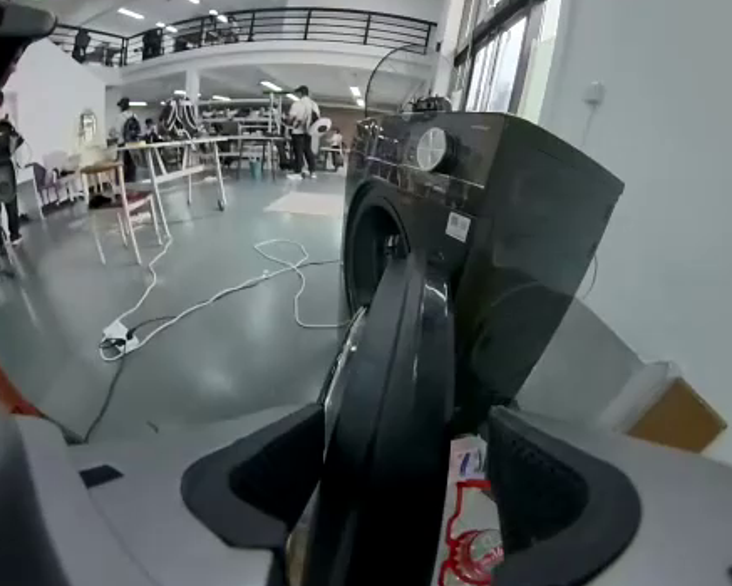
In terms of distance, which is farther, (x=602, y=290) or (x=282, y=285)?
(x=282, y=285)

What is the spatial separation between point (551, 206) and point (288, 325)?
1.098 meters

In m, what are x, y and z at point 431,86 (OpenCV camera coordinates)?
(1.090, -3.800, 3.728)

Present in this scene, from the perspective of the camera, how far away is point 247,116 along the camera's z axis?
477.3 cm

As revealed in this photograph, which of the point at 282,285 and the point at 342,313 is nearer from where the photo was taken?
the point at 342,313

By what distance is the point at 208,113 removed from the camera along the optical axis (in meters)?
4.713

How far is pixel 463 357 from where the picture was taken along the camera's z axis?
44.6 cm

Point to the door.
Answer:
[389, 444]

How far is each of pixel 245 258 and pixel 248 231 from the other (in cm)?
53.2

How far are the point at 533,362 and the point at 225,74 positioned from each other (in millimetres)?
7424

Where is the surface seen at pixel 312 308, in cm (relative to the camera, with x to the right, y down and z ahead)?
(-27.3, 8.1, 128.5)

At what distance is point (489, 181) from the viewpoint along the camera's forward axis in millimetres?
267

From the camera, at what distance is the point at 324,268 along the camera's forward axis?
5.432ft

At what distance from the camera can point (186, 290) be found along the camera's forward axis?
1294mm

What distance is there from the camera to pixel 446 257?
35.3 centimetres

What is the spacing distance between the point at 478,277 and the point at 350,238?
533mm

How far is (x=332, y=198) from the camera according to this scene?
3353mm
